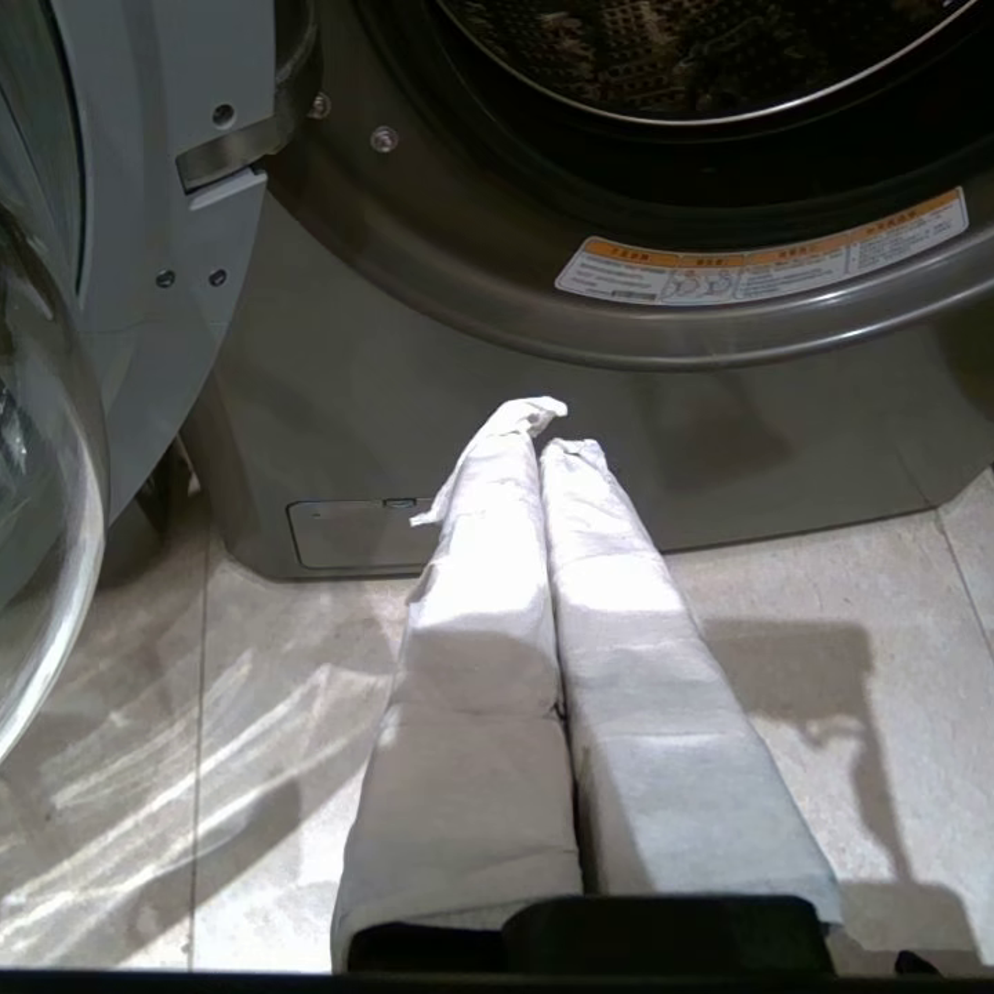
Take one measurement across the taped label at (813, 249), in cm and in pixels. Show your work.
Physical span ≈ 24.4 cm
Opposite edges: (555, 285), (967, 229)
Span in the image = √((967 - 555)² + (285 - 229)²) = 416 px
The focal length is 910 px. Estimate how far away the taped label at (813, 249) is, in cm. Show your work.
Distance from the camera = focal length × physical span / span in the image = 910 × 24.4 / 416 = 53.4 cm
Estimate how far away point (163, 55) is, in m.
0.271
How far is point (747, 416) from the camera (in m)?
0.603
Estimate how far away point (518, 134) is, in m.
0.428
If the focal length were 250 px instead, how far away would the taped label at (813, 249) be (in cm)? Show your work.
Distance from the camera = focal length × physical span / span in the image = 250 × 24.4 / 416 = 14.7 cm
